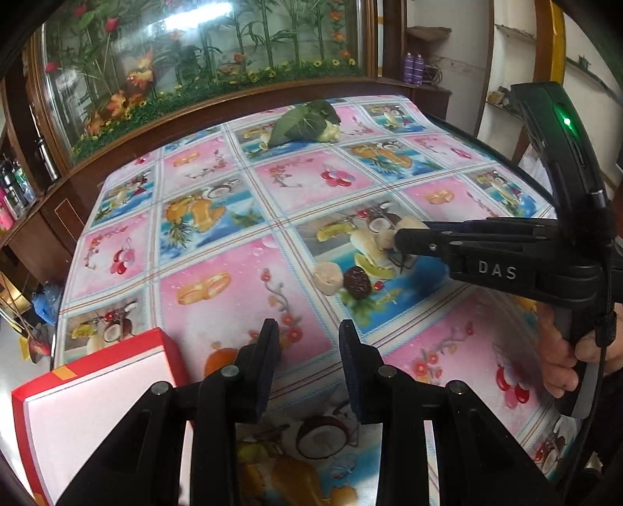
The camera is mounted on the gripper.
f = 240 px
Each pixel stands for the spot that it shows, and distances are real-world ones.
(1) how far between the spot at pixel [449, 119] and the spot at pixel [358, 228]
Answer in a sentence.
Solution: They're about 67.9 in apart.
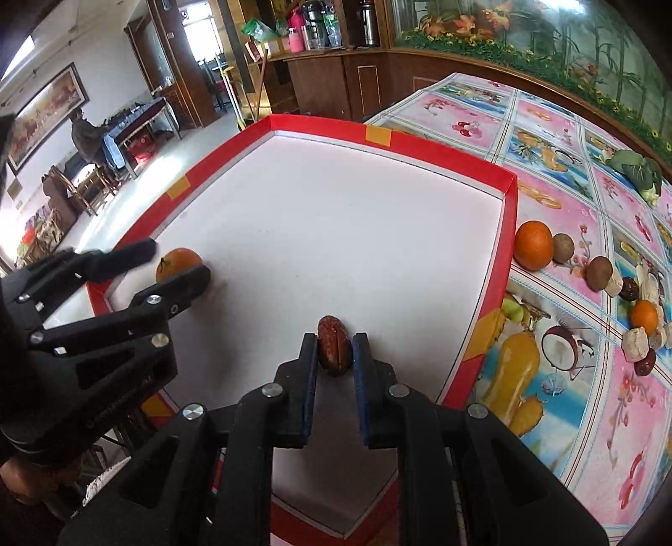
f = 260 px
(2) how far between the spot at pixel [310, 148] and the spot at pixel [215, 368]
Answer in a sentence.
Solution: They're about 8.3 in apart.
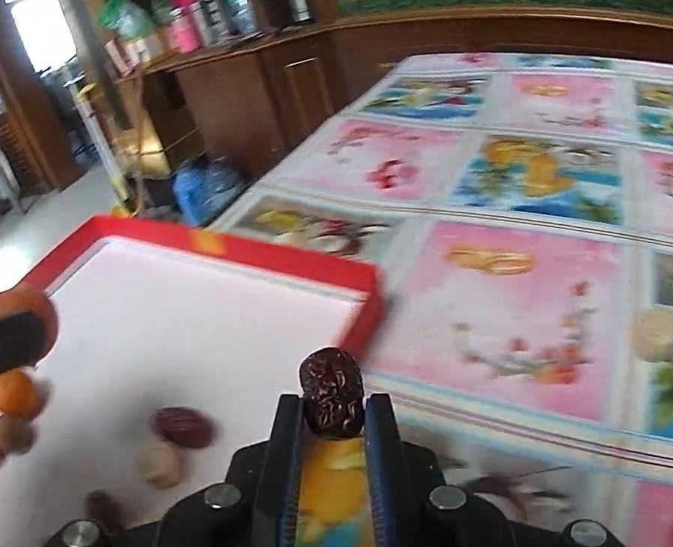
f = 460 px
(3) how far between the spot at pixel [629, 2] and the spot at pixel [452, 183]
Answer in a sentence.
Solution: They're about 42.1 in apart.
